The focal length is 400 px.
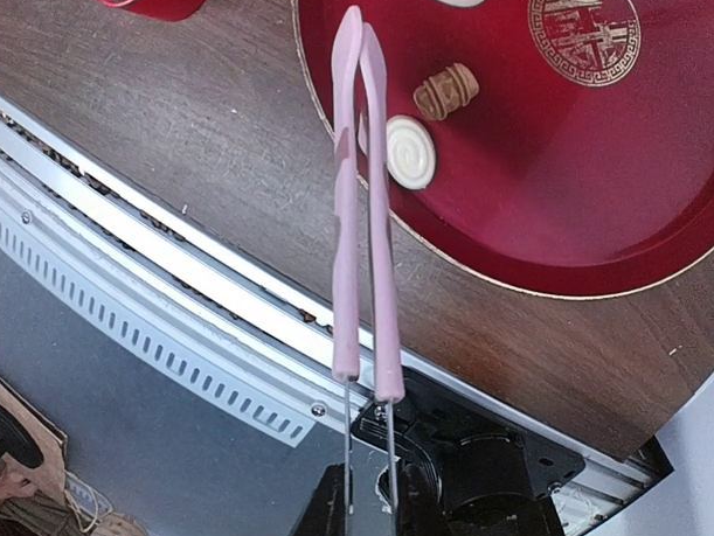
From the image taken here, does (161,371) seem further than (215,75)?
Yes

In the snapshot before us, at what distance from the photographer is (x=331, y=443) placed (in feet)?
0.942

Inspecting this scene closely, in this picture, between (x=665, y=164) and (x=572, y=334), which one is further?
(x=572, y=334)

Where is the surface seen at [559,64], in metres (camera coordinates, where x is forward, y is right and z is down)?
(0.171, 0.106, -0.107)

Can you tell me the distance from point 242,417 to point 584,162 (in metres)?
0.295

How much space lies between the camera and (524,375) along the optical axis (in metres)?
0.251

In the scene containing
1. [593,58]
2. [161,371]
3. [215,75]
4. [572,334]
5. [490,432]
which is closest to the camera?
[593,58]

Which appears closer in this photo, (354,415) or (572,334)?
(572,334)

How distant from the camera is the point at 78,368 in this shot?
29.3 cm

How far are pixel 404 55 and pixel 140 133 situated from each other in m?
0.164

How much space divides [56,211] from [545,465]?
0.432m

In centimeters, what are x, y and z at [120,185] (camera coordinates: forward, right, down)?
(22.6, -15.6, -5.5)

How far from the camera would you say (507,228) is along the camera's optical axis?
0.689 feet

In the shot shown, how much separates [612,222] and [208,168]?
0.792 feet

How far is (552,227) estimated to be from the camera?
8.14 inches

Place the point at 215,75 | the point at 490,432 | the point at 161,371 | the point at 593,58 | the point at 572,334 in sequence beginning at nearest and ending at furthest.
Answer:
the point at 593,58 < the point at 215,75 < the point at 572,334 < the point at 490,432 < the point at 161,371

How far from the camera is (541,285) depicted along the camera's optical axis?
201 millimetres

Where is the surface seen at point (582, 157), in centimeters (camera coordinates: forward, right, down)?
(18.9, 12.4, -6.1)

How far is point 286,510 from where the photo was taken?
1.100ft

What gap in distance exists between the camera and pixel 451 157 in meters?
0.199

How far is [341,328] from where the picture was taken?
0.282 feet

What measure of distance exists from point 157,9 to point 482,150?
0.187m

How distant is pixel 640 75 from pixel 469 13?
10.4 centimetres
